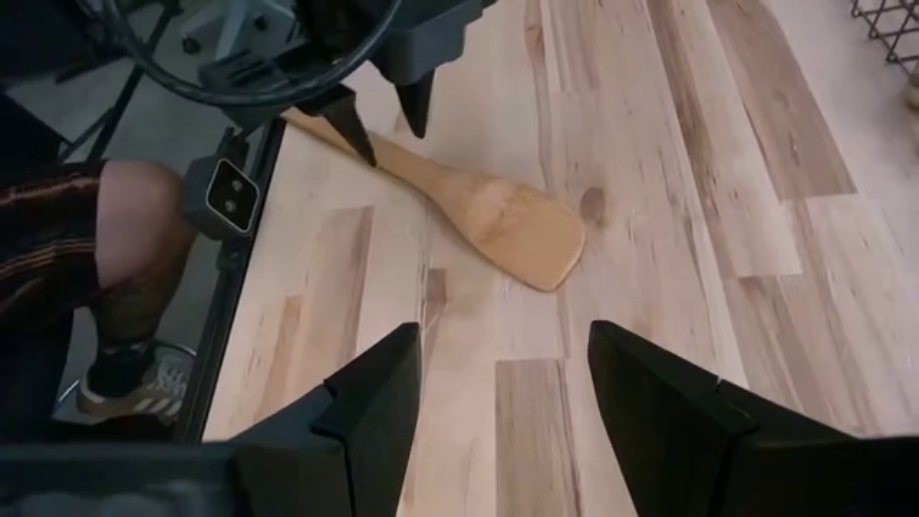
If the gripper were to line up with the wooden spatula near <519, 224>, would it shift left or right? Right.
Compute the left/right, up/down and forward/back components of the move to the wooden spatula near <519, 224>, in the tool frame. 2.3 centimetres to the right / 3.1 centimetres down / 20.1 centimetres forward.
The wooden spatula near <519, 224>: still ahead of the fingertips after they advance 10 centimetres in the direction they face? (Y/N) Y.
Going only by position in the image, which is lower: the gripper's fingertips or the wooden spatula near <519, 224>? The gripper's fingertips.
